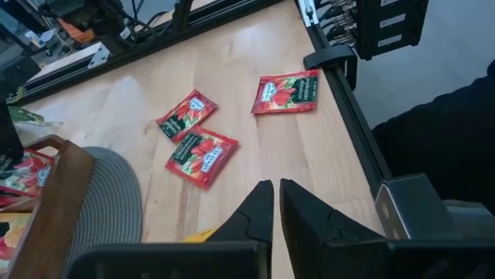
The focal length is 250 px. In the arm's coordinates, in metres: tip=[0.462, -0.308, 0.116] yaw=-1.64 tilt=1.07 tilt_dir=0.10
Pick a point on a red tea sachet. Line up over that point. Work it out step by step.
Red tea sachet: pixel (286, 95)
Where the gripper would land: (305, 257)
Error right in the picture ≈ 0.003 m
Error up in the picture ≈ 0.177 m
Picture right, in the arm's axes = (cos(yaw), sin(yaw)) = (cos(-1.64), sin(-1.64)) = (-0.069, -0.998)
Picture up, in the arm's axes = (-sin(yaw), cos(yaw)) = (0.998, -0.069)
Move = error right × picture right + error up × picture up = 0.003 × (-0.069, -0.998) + 0.177 × (0.998, -0.069) = (0.176, -0.015) m
Goal = tip + move = (0.462, -0.308) + (0.176, -0.015) = (0.638, -0.323) m
Distance to move = √(0.176² + (-0.015)²) = 0.177 m
Lined up to begin with (within 0.02 m)? 0.177 ≥ 0.02, so no
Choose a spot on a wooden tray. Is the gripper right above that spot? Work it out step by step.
Wooden tray: pixel (39, 260)
Where the gripper would land: (305, 257)
Error right in the picture ≈ -0.265 m
Error up in the picture ≈ 0.014 m
Picture right, in the arm's axes = (cos(yaw), sin(yaw)) = (cos(-1.64), sin(-1.64)) = (-0.069, -0.998)
Picture up, in the arm's axes = (-sin(yaw), cos(yaw)) = (0.998, -0.069)
Move = error right × picture right + error up × picture up = -0.265 × (-0.069, -0.998) + 0.014 × (0.998, -0.069) = (0.032, 0.264) m
Goal = tip + move = (0.462, -0.308) + (0.032, 0.264) = (0.494, -0.044) m
Distance to move = √(0.032² + 0.264²) = 0.266 m
Lined up (within 0.02 m)? 0.266 ≥ 0.02, so no
